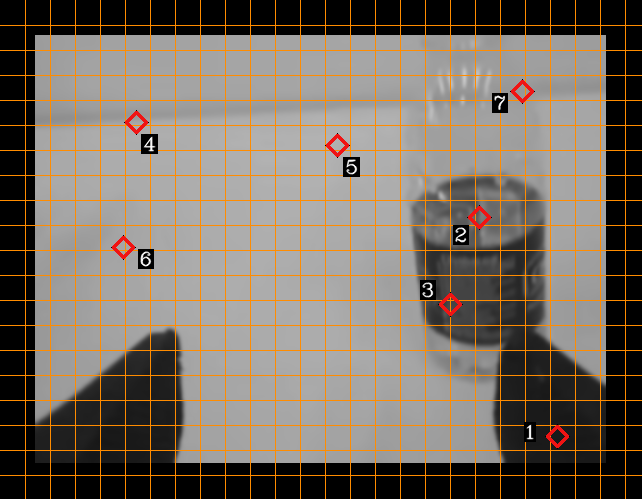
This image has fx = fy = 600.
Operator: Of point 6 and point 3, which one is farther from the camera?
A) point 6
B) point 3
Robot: A
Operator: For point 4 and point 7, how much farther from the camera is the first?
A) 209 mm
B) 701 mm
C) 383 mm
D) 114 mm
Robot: D
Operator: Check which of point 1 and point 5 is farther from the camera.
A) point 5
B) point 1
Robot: A
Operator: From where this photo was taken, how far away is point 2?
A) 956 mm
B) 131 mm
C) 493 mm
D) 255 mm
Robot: D
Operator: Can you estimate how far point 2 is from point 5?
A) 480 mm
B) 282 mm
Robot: B
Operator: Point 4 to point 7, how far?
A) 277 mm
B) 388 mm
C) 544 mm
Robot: B
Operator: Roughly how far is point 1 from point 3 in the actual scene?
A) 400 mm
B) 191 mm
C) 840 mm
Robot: B
